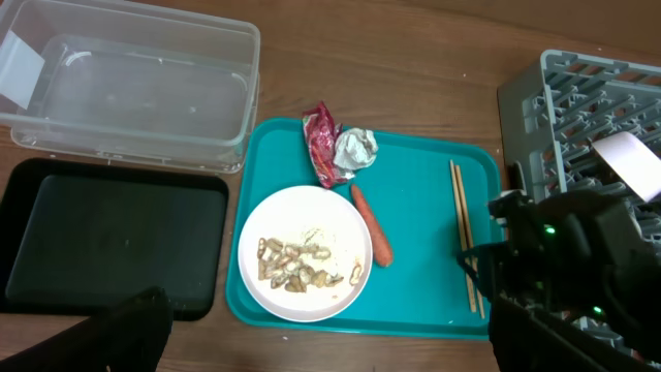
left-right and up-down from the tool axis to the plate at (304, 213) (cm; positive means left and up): (4.1, -17.8)
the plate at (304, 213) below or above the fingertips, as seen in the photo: above
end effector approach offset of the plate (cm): 35.4
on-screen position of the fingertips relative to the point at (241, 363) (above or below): above
